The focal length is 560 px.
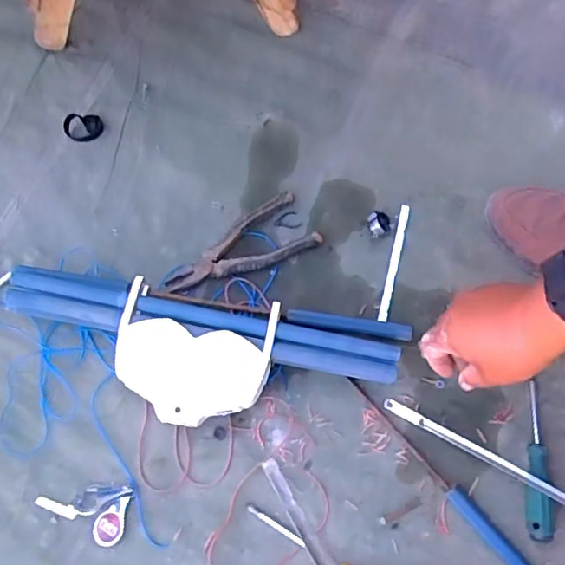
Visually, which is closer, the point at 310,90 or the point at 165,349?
the point at 165,349

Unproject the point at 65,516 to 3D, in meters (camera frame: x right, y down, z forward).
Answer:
(-0.196, 0.212, 0.510)

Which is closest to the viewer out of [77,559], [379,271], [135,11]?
[77,559]

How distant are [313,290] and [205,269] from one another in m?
0.113

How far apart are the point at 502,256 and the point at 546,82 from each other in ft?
0.783

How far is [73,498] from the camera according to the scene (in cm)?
51.3

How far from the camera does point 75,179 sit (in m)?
0.614

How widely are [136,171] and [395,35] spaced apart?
0.349m

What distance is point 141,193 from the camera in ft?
2.010

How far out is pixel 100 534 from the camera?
1.673ft

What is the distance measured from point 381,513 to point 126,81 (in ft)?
1.770

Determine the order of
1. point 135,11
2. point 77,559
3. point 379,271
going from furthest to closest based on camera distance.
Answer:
point 135,11, point 379,271, point 77,559

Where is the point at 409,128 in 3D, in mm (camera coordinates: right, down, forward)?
(144, -174, 637)

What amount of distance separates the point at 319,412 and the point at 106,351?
0.220 m

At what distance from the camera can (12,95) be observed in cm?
64.4

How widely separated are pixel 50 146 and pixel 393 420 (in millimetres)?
473

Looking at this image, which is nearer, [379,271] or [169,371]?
[169,371]

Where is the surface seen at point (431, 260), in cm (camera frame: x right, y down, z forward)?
(15.9, -2.4, 60.2)

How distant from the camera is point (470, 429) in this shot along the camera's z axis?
21.81 inches

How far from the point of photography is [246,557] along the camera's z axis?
51.8cm

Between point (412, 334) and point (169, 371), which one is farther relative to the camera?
point (412, 334)

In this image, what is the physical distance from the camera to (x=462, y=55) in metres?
0.679

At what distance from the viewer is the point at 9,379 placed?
1.807 ft
